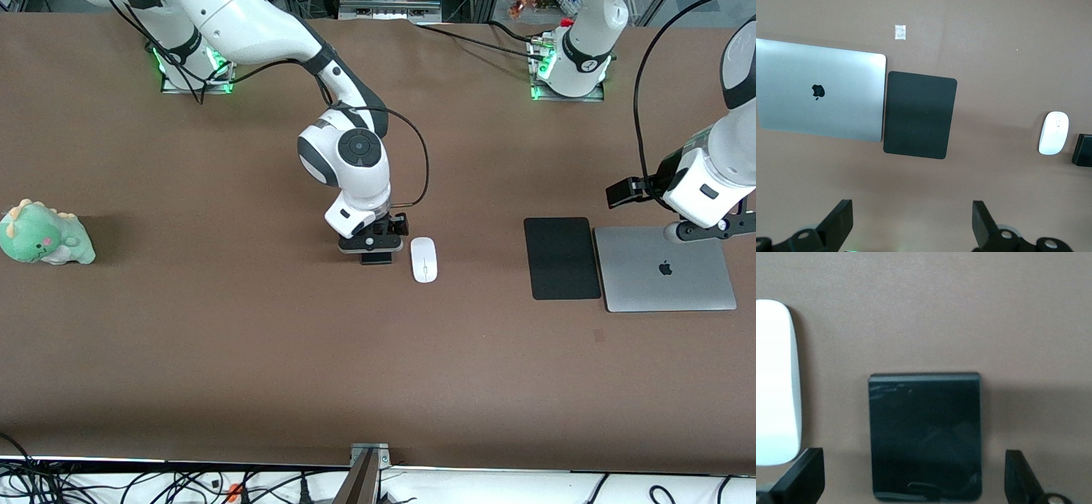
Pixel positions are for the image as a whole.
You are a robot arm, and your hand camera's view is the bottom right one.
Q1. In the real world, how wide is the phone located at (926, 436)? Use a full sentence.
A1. The phone located at (926, 436) measures 7 centimetres across.

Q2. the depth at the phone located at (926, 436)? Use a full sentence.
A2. The distance between the lens and the phone located at (926, 436) is 20 centimetres.

